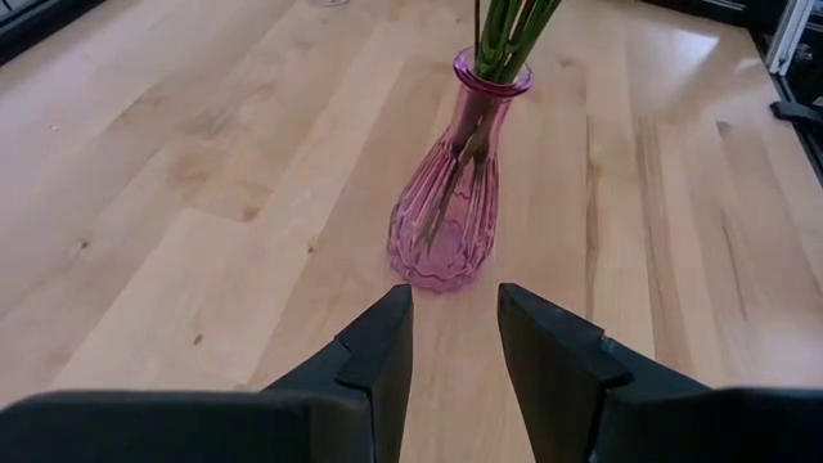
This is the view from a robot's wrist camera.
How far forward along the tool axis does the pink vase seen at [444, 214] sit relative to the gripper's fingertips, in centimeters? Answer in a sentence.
That'd be 12.7 cm.
